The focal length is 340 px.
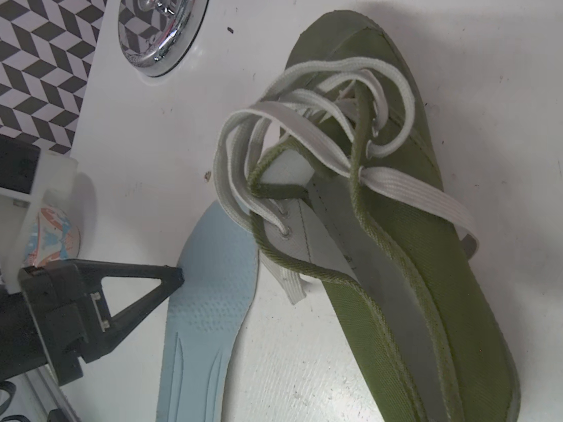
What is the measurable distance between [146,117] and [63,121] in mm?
217

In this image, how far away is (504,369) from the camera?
0.13 metres

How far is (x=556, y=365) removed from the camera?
0.15m

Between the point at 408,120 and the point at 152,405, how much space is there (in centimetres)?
32.6

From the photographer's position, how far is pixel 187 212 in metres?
0.33

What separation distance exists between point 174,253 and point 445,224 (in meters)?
0.26

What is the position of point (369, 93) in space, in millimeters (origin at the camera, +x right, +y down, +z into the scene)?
(37, -44, 141)

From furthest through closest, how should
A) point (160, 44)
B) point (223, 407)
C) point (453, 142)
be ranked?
point (160, 44) > point (223, 407) > point (453, 142)

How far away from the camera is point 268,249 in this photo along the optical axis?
0.15 meters

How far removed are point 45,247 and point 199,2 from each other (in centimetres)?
30.2

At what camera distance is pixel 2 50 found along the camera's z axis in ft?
1.59

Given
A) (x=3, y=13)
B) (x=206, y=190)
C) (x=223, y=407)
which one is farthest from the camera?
(x=3, y=13)

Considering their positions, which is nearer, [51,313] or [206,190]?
[51,313]

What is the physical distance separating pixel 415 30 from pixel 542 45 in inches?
2.91

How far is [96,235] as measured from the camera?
42.8 cm

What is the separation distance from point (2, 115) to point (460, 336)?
59.5 centimetres

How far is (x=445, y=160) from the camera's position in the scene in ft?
0.64

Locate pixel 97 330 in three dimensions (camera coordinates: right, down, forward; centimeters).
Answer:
(-12.8, 8.0, 24.6)

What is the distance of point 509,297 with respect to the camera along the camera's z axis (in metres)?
0.16

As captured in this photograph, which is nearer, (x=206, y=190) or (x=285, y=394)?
(x=285, y=394)

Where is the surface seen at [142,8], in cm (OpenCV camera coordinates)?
(-14.4, -19.6, 40.2)

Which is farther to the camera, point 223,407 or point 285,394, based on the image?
point 223,407

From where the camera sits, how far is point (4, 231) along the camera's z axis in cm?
24.4
